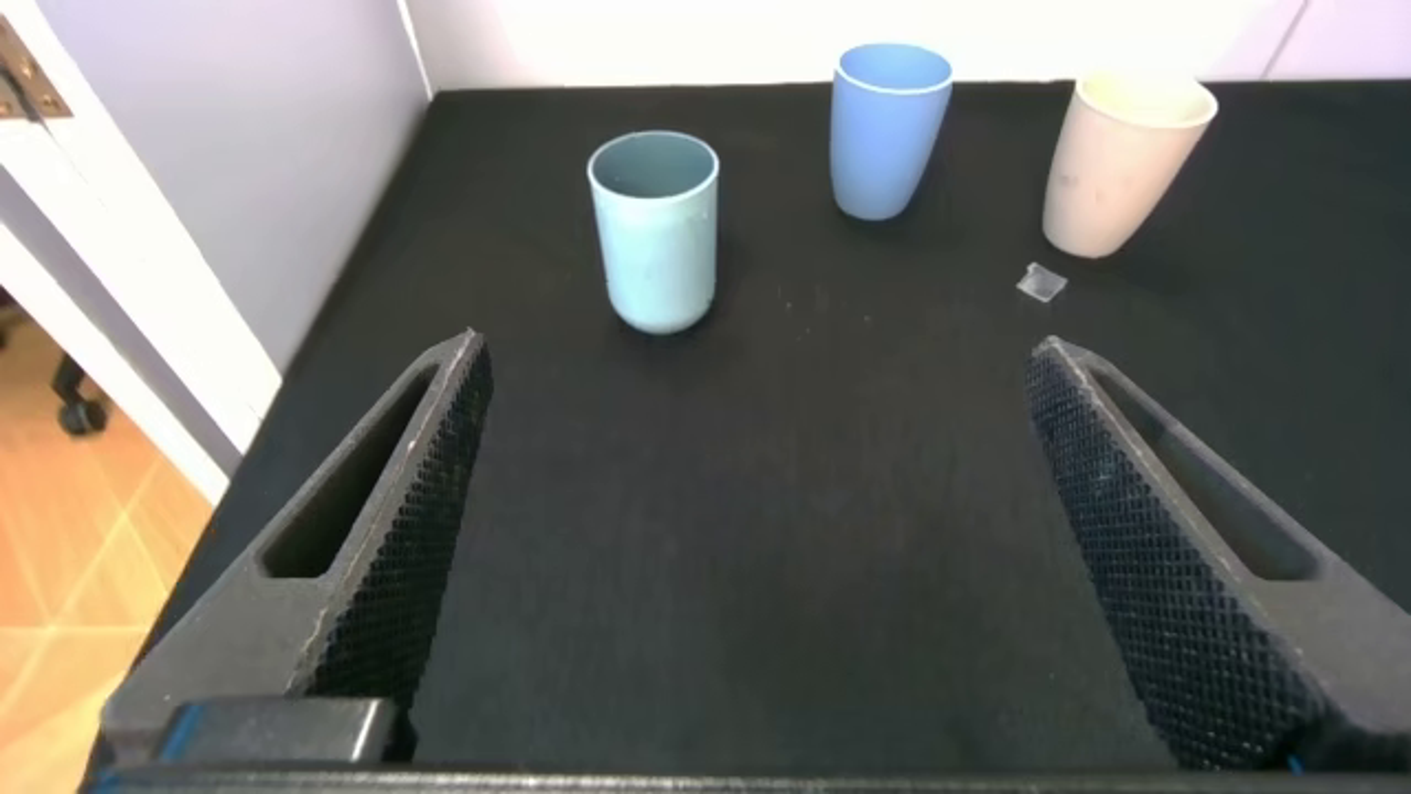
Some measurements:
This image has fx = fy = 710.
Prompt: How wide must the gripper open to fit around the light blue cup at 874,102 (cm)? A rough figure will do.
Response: About 7 cm

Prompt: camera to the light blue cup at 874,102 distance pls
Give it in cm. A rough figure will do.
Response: About 44 cm

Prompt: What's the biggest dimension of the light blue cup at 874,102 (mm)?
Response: About 114 mm

